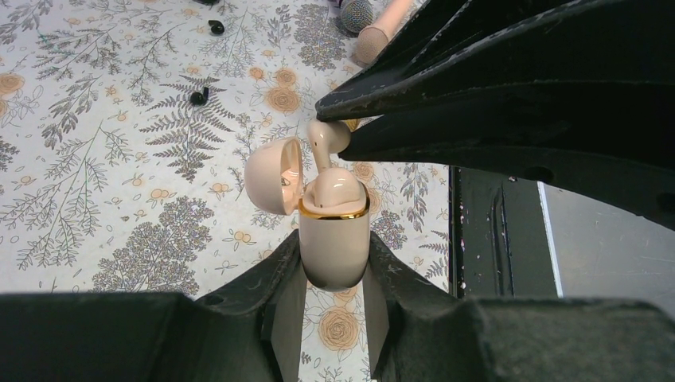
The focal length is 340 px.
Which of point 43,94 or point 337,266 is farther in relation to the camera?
point 43,94

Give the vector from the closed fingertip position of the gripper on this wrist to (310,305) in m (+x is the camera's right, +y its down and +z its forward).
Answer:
(-0.026, 0.089, 0.182)

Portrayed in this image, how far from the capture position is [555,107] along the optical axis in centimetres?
11.0

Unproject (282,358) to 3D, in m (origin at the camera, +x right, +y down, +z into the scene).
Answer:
(-0.014, 0.041, 0.085)

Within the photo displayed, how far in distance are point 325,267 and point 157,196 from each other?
1.013ft

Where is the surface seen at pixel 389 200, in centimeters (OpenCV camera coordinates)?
(6.0, 0.8, 41.0)

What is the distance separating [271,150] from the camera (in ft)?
0.33

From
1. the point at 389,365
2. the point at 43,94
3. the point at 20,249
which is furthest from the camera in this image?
the point at 43,94

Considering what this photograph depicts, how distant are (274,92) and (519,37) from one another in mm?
399

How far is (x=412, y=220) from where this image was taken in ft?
1.33

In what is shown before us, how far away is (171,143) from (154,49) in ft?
0.50

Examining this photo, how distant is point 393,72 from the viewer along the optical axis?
0.410 ft

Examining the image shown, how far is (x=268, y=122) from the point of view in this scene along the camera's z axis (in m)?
0.42

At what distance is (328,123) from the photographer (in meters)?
0.14

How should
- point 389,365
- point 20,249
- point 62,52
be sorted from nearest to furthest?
point 389,365, point 20,249, point 62,52

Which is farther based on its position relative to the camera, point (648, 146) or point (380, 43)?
point (380, 43)

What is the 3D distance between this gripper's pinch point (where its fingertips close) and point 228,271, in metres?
0.21

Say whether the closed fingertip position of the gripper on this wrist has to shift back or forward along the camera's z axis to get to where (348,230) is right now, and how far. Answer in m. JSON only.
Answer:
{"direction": "back", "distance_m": 0.052}

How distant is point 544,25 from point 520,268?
38.3 centimetres

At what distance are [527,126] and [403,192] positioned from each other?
0.31 metres

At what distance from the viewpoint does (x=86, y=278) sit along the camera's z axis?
29.9cm

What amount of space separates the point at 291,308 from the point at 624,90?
0.366ft

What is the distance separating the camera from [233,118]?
41.6 cm

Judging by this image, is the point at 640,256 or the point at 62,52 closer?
the point at 62,52

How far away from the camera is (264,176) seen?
9.6 cm

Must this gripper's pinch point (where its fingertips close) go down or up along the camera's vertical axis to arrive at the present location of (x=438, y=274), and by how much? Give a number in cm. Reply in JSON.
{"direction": "down", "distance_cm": 6.9}

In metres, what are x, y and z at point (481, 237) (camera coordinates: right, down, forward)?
(0.173, 0.052, 0.413)
